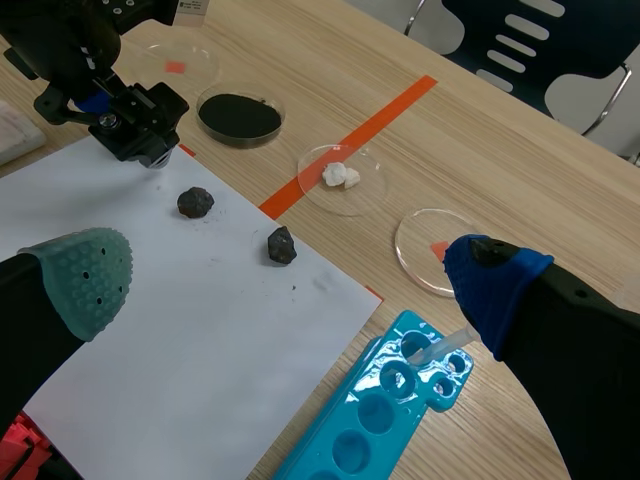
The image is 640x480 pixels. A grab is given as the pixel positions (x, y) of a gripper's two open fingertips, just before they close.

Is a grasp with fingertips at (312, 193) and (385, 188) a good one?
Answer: No

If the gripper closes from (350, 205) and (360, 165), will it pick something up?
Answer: No

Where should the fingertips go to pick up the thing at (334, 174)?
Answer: [[304, 186], [374, 176]]

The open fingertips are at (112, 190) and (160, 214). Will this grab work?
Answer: No

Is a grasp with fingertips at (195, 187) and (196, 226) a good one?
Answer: Yes

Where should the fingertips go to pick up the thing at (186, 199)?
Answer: [[162, 207], [227, 204]]

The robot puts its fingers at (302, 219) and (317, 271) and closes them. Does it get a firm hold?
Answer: No

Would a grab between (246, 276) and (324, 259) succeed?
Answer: No

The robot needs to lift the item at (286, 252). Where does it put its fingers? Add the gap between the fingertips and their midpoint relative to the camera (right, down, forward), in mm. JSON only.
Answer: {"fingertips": [[254, 255], [303, 244]], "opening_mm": 42, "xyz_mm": [-38, 10, 320]}

